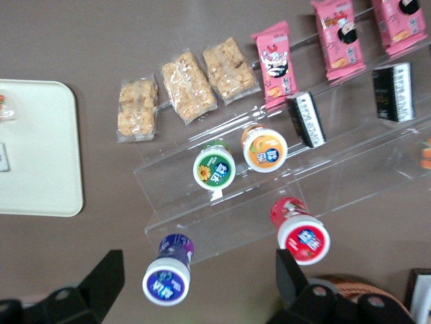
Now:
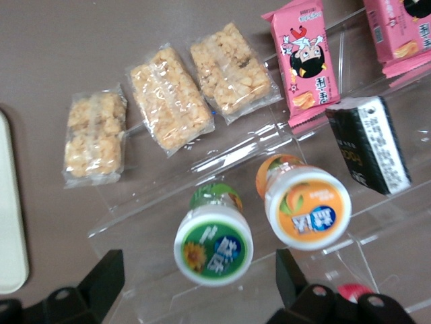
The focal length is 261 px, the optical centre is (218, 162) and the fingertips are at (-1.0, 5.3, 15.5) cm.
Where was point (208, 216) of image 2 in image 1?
[212, 151]
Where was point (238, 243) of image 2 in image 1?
[227, 167]
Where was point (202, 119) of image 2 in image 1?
[209, 100]
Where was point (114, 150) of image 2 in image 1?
[150, 119]
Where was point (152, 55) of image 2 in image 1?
[177, 56]
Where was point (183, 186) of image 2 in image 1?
[195, 144]
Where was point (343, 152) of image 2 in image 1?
[293, 124]
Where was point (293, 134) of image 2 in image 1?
[266, 113]
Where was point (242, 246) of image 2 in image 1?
[229, 168]
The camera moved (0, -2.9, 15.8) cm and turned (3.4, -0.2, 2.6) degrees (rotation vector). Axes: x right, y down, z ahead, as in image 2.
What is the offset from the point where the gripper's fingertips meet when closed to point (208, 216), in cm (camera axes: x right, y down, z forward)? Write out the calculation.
Same point in image 1: (212, 151)
Lens distortion: small
With the camera's turn undone = (212, 151) rotated by (-3.4, 0.2, -2.6) degrees = (213, 167)
Parallax in y = 167 - 216 = -49 px
Pixels from centre = 167 - 162 = 5 px
Depth = (focal length × move down - pixels from centre × move ahead) / parallax = (261 × (-2.9) - 5 × 15.8) / (-49) = (-756.9 - 79) / (-49) = -835.9 / (-49) = 17.1 cm
Right of the camera = (x - centre x) × depth / focal length = (208 - 218) × 17.1 / 261 = -0.7 cm
Down from the camera = (y - centre y) × depth / focal length = (216 - 162) × 17.1 / 261 = 3.5 cm
From the fingertips = (right, down, depth) - fingertips = (-0.7, 3.5, 17.1) - (-1.0, 5.3, 15.5) = (0.3, -1.8, 1.6) cm
Between the fingers? no
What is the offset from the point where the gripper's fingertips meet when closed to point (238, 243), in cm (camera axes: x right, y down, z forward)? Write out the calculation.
Same point in image 1: (227, 167)
Lens distortion: small
With the camera's turn undone = (227, 167) rotated by (-3.4, 0.2, -2.6) degrees = (229, 182)
Parallax in y = 182 - 243 = -61 px
Pixels from centre = 182 - 162 = 20 px
Depth = (focal length × move down - pixels from centre × move ahead) / parallax = (261 × (-2.9) - 20 × 15.8) / (-61) = (-756.9 - 316) / (-61) = -1072.9 / (-61) = 17.6 cm
Right of the camera = (x - centre x) × depth / focal length = (238 - 218) × 17.6 / 261 = 1.3 cm
Down from the camera = (y - centre y) × depth / focal length = (243 - 162) × 17.6 / 261 = 5.5 cm
From the fingertips = (right, down, depth) - fingertips = (1.3, 5.5, 17.6) - (-1.0, 5.3, 15.5) = (2.3, 0.2, 2.1) cm
Between the fingers? no
